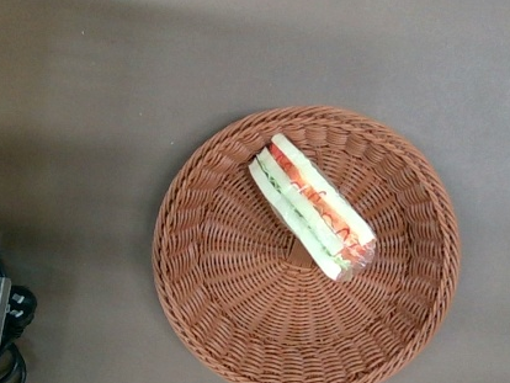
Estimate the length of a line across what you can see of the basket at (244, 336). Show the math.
Physical size ≈ 29.5 cm
Edge pixels: (152, 254), (458, 254)
Size in pixels = 458 - 152 = 306 px
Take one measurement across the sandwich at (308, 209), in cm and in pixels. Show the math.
Physical size ≈ 5.2 cm
Edge pixels: (287, 226), (335, 188)
Size in pixels = sqrt((335 - 287)^2 + (226 - 188)^2) = 61 px
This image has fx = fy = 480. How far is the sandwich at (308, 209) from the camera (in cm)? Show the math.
Depth = focal length * physical size / size in pixels = 480 * 5.2 / 61 = 40.9 cm
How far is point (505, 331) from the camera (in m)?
0.530
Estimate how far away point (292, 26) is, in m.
0.468
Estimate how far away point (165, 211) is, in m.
0.454
